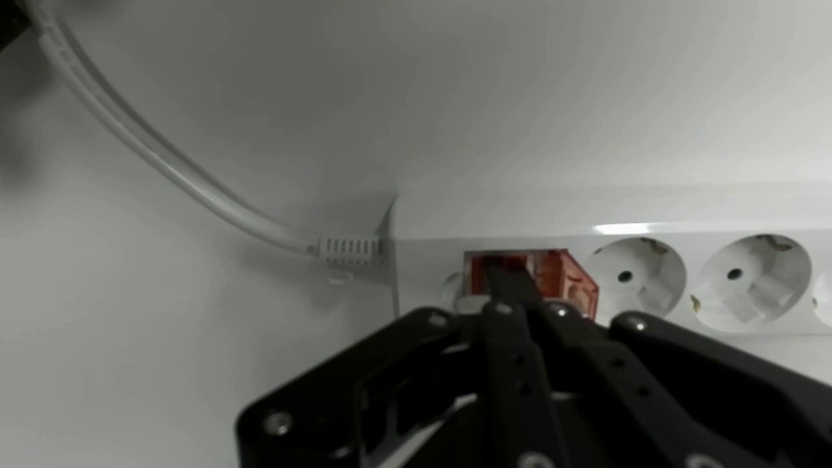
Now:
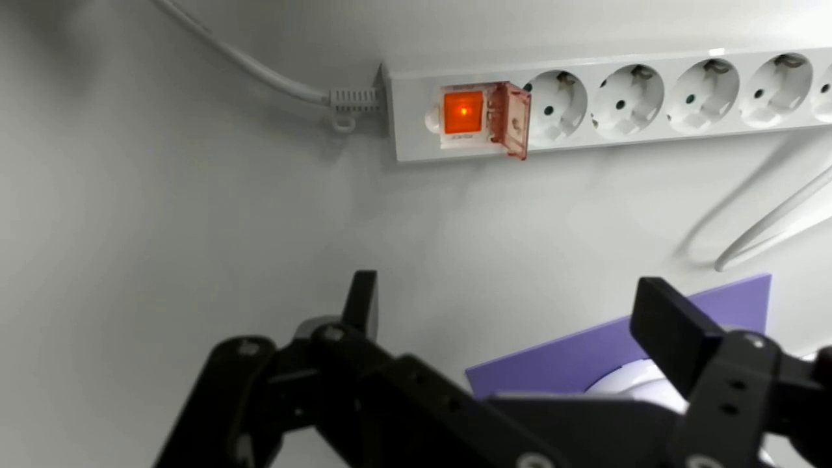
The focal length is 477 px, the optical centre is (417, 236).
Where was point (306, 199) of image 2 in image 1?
[293, 352]
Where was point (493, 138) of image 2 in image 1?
hidden
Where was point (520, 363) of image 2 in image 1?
out of view
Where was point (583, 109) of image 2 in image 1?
[678, 288]
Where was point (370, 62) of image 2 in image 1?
[382, 195]
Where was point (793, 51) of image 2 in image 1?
out of view
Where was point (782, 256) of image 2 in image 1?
out of view
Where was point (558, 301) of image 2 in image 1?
out of view
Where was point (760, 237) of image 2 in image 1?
out of view
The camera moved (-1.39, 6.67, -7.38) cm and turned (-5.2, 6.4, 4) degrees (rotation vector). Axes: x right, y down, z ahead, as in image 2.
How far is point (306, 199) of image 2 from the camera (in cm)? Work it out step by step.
Match in image 1: (293, 352)
Lens distortion: small
Without the rotation = (293, 352) rotated by (5.2, -6.4, -4) degrees = (244, 321)
Parallax in y = 321 − 199 = 122 px
Pixels from centre = 321 − 236 = 85 px
Depth = (focal length × move down − pixels from centre × move ahead) / parallax = (477 × 6.67 − 85 × (-7.38)) / 122 = (3181.59 − (-627.3)) / 122 = 3808.89 / 122 = 31.2 cm
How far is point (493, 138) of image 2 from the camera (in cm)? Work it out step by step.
Match in image 1: hidden, so can't triangulate
Depth by eye ≈ 26.5 cm
